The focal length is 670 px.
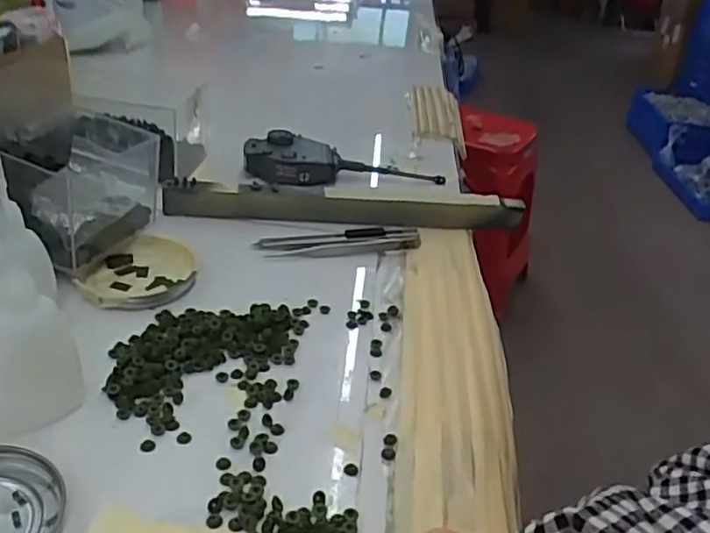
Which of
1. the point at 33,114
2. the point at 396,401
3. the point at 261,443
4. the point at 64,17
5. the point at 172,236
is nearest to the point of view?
the point at 261,443

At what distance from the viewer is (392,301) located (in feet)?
1.54

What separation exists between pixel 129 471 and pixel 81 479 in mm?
22

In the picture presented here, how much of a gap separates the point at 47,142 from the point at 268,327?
240mm

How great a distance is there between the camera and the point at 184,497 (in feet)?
1.02

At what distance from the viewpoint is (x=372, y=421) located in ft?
1.20

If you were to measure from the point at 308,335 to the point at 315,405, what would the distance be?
0.07 metres

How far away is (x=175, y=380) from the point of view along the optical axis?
1.221 feet

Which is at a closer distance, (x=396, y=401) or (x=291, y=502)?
(x=291, y=502)

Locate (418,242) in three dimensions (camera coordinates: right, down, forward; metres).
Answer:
(0.051, -0.019, 0.536)

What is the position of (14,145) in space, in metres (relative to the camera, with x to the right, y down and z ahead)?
(-0.265, -0.095, 0.519)

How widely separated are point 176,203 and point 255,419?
23.9 cm

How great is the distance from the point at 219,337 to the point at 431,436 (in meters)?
0.14

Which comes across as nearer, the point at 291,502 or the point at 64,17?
the point at 291,502

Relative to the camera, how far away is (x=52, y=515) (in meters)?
0.29

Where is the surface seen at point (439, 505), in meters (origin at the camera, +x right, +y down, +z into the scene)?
(0.040, 0.114, 0.318)

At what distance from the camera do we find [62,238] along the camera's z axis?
1.404 feet

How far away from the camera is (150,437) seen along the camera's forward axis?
0.34 meters

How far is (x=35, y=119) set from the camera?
584 millimetres

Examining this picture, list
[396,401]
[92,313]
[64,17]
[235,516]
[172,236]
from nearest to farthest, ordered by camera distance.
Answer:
[235,516]
[396,401]
[92,313]
[172,236]
[64,17]

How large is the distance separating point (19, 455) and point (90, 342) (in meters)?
0.09

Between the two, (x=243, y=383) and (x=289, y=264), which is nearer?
(x=243, y=383)

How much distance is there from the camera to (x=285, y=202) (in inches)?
21.26
